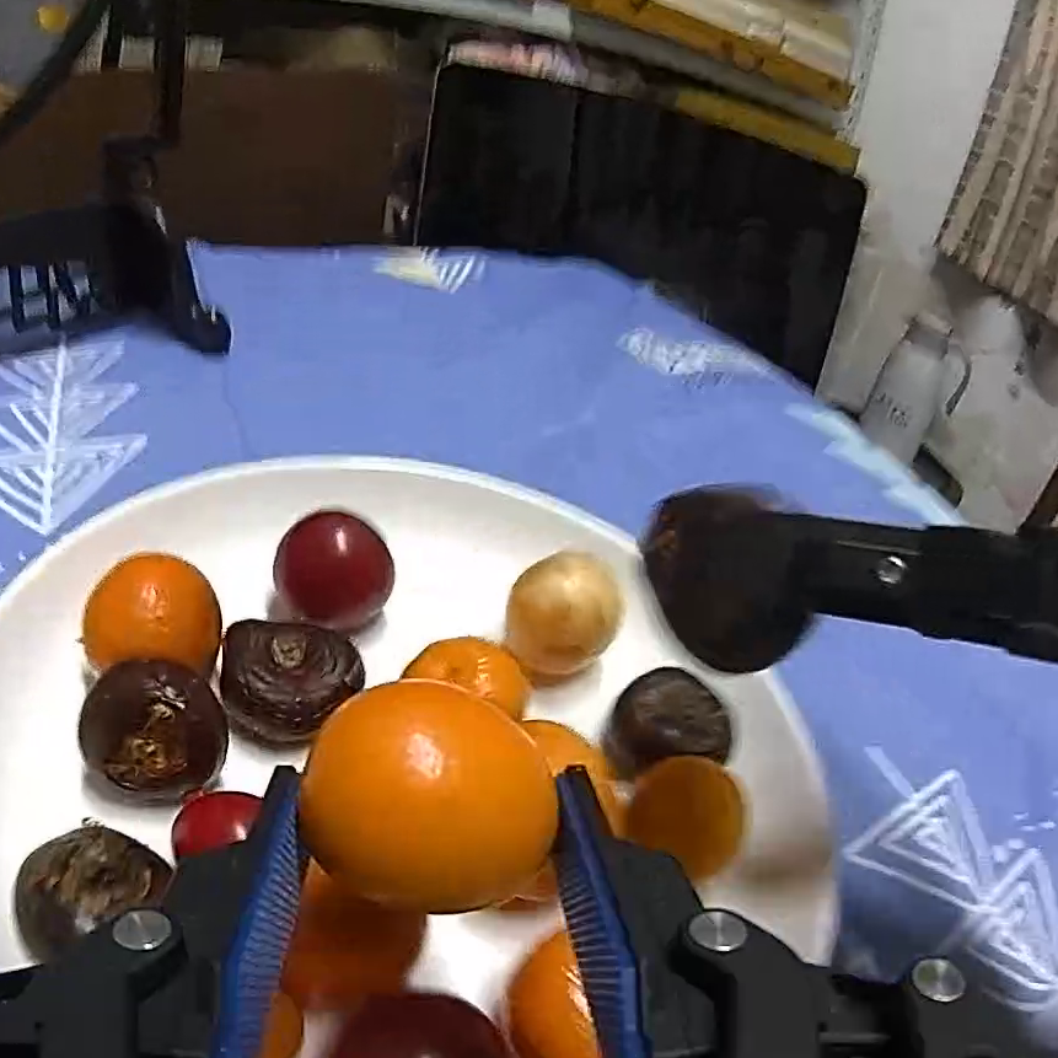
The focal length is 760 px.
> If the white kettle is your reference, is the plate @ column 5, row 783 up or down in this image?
down
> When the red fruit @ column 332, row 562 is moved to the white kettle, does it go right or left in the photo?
right
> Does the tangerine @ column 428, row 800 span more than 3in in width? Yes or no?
no
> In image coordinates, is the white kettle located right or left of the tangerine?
right
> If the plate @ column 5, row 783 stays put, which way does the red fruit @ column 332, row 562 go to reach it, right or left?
left
